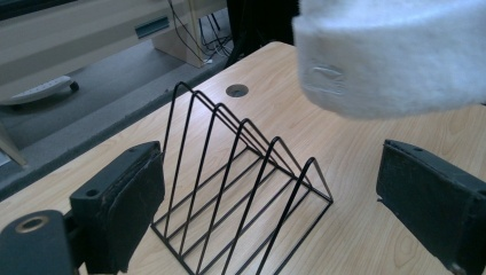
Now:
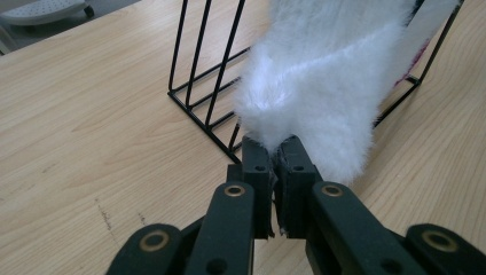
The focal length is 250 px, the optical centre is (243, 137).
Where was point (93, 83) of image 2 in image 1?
hidden
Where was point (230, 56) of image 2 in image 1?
[200, 184]
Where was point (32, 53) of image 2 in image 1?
[40, 188]
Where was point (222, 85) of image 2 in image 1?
[193, 214]
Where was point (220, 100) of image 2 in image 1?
[191, 228]
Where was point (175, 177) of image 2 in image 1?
out of view
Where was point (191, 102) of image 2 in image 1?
[169, 233]
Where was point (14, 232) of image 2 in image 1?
out of view
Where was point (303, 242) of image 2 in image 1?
out of view
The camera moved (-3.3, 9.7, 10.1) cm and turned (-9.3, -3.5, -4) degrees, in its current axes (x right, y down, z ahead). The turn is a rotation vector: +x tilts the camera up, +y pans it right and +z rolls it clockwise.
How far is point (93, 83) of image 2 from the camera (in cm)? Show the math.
Match in image 1: hidden, so can't triangulate
Depth by eye ≈ 26.7 cm
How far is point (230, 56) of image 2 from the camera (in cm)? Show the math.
Match in image 1: (200, 184)
Lens distortion: small
With the camera's turn undone = (200, 184) rotated by (9.3, 3.5, 4) degrees = (214, 140)
Disparity in y = 140 − 56 = 84 px
Pixels from centre = 140 − 137 = 3 px
Depth = (focal length × move down − pixels from centre × move ahead) ÷ disparity = (250 × 9.7 − 3 × 10.1) ÷ 84 = (2425 − 30.3) ÷ 84 = 2394.7 ÷ 84 = 28.5 cm
